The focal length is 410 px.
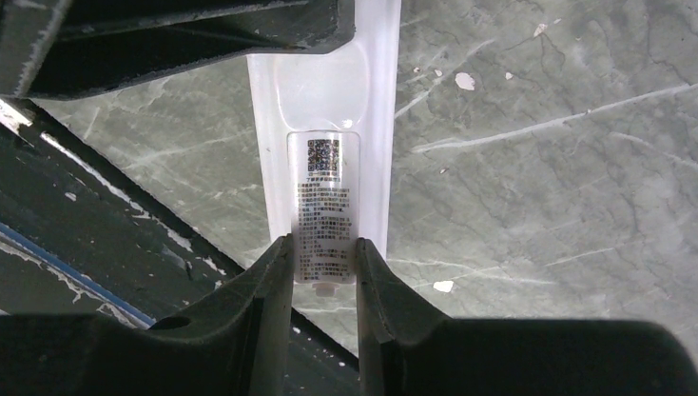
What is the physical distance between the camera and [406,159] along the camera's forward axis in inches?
6.63

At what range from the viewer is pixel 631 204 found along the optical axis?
180 mm

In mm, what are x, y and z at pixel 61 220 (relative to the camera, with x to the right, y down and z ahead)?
(-134, 10, 188)

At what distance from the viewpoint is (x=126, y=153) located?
168 mm

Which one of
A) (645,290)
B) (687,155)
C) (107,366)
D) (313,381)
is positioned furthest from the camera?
(313,381)

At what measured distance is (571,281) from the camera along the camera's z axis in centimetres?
20.8

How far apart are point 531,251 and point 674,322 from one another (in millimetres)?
104

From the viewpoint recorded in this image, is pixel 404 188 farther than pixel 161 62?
Yes

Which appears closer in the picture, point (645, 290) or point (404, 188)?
point (404, 188)

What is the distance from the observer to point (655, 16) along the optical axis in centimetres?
13.6

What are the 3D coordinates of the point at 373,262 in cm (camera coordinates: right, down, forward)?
(0.7, 1.8, 11.4)

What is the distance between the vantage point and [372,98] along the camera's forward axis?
0.442 feet

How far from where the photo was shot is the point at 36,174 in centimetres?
17.4

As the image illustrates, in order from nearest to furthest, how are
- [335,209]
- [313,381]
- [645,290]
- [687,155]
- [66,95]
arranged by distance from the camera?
[66,95]
[335,209]
[687,155]
[645,290]
[313,381]

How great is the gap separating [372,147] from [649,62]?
102 mm

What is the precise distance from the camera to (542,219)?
0.608 ft

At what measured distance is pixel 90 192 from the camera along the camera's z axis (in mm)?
179

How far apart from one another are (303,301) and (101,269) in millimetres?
104

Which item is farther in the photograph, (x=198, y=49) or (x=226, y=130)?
(x=226, y=130)

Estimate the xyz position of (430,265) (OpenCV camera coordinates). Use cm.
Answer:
(3.9, 3.3, 20.2)

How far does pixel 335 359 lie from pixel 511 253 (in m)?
0.121

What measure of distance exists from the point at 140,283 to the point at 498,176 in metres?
0.183

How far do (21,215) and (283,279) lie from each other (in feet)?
0.512
